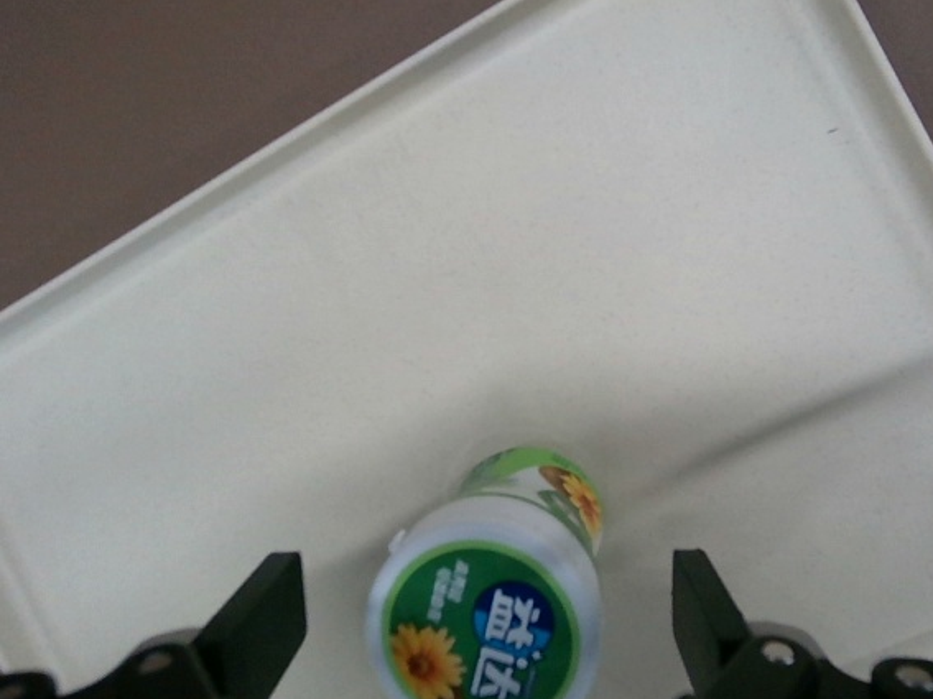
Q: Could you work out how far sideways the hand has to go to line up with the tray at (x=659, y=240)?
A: Just about 5.2 centimeters right.
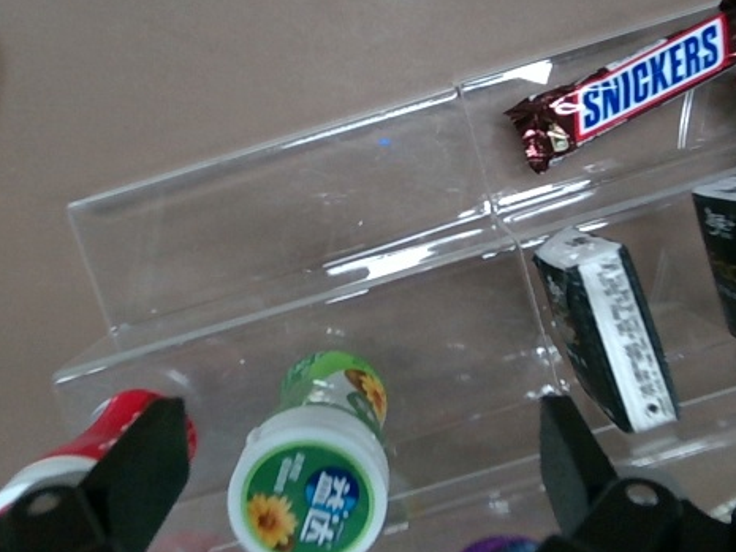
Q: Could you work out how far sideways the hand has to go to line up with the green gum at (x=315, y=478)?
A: Just about 2.2 centimeters left.
